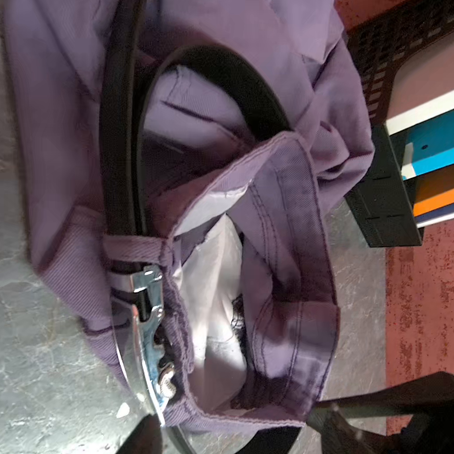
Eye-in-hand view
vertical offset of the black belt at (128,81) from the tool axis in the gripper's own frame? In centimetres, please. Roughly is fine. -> Up by 9 centimetres
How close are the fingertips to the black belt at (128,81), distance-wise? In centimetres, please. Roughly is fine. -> 15 centimetres
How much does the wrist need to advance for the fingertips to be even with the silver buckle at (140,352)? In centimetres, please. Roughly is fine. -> 5 centimetres
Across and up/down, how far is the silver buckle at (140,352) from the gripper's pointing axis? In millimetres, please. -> Left by 52 millimetres / down by 20 millimetres
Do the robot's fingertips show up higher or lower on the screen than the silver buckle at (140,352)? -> Lower
